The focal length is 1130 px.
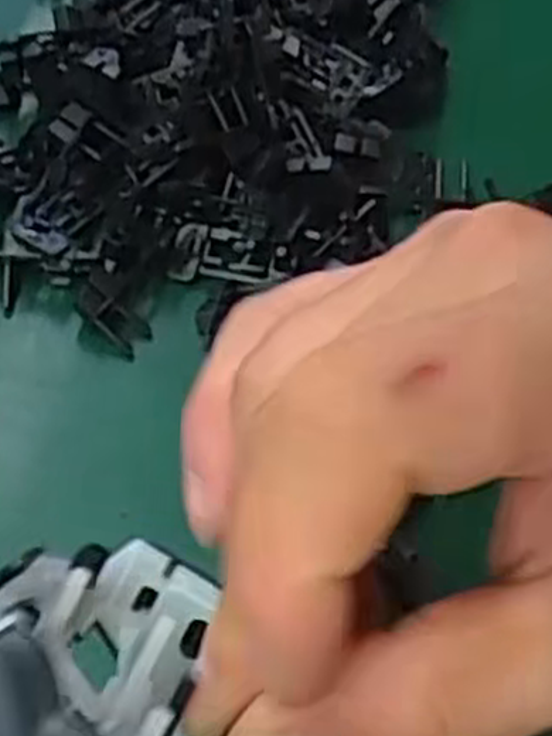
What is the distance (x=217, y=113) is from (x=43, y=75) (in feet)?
0.206

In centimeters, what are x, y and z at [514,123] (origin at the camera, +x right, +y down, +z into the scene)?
(11.2, -11.5, 54.2)

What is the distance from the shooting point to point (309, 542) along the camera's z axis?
159mm

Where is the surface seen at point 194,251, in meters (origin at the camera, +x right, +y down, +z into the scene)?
(-0.028, -0.039, 0.379)

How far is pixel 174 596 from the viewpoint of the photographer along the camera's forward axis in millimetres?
212

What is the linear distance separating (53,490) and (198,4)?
20.0cm

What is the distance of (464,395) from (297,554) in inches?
1.26

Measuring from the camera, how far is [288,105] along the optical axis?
15.95 inches

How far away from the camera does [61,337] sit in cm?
36.8

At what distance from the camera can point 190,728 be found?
0.195 meters

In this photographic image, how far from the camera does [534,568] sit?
0.195 metres

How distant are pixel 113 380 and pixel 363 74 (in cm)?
15.1

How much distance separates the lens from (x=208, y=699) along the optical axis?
19.2 centimetres

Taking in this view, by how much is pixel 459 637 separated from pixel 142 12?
0.320 meters

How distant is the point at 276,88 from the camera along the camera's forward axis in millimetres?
402

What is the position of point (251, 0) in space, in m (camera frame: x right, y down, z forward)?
(-0.010, -0.138, 0.425)

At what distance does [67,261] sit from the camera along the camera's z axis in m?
0.368

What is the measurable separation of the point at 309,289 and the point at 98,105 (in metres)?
0.188
